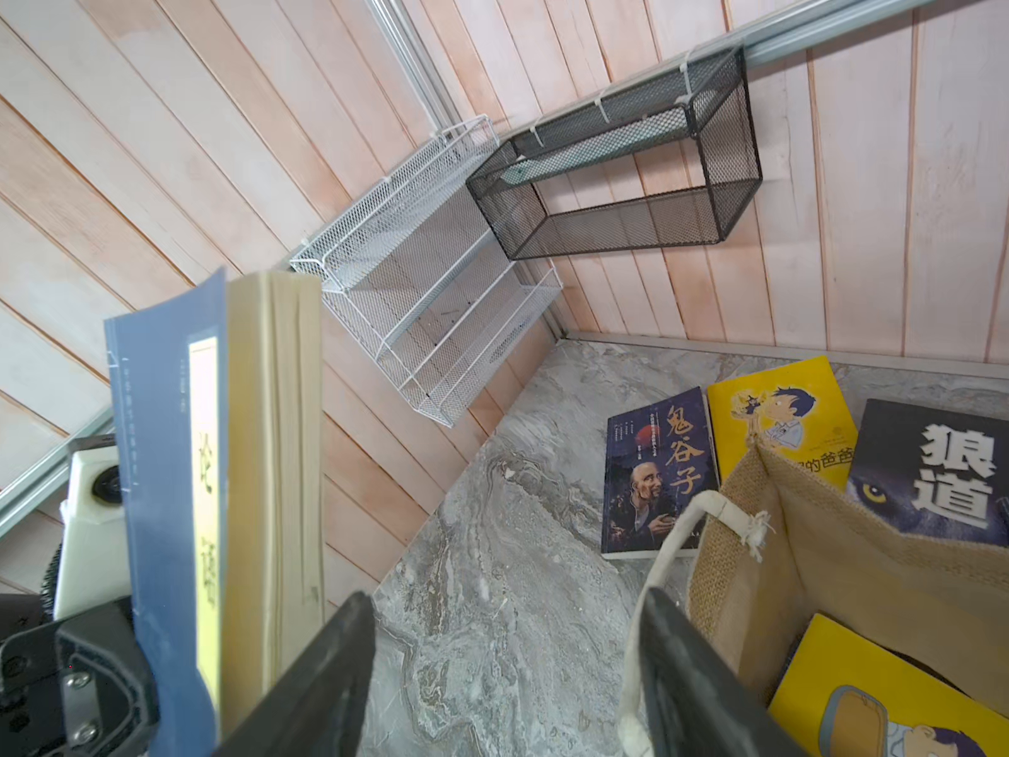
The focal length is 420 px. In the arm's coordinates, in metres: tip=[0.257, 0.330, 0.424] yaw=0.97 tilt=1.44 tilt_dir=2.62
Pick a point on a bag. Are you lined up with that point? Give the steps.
Bag: at (912, 590)
Where the gripper would land, going straight down: below the image
Offset right in the image ≈ 0.135 m
Offset up in the image ≈ 0.097 m
Image right, in the arm's axes = (cos(yaw), sin(yaw)) = (cos(0.97), sin(0.97)) = (0.565, 0.825)
Image up, in the arm's axes = (-sin(yaw), cos(yaw)) = (-0.825, 0.565)
Move = offset right · image right + offset up · image up = 0.135 · (0.565, 0.825) + 0.097 · (-0.825, 0.565) = (-0.004, 0.166) m
New position = tip + move = (0.257, 0.330) + (-0.004, 0.166) = (0.253, 0.496) m
Length of the move = √((-0.004)² + 0.166²) = 0.166 m
Lined up (within 0.02 m)? 0.166 ≥ 0.02, so no
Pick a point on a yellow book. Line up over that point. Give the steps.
Yellow book: at (877, 707)
Where the gripper would land, going straight down: below the image
Offset right in the image ≈ 0.098 m
Offset up in the image ≈ 0.083 m
Image right, in the arm's axes = (cos(yaw), sin(yaw)) = (cos(0.97), sin(0.97)) = (0.565, 0.825)
Image up, in the arm's axes = (-sin(yaw), cos(yaw)) = (-0.825, 0.565)
Move = offset right · image right + offset up · image up = 0.098 · (0.565, 0.825) + 0.083 · (-0.825, 0.565) = (-0.013, 0.128) m
New position = tip + move = (0.257, 0.330) + (-0.013, 0.128) = (0.244, 0.458) m
Length of the move = √((-0.013)² + 0.128²) = 0.129 m
Already lined up (within 0.02 m)? 0.129 ≥ 0.02, so no
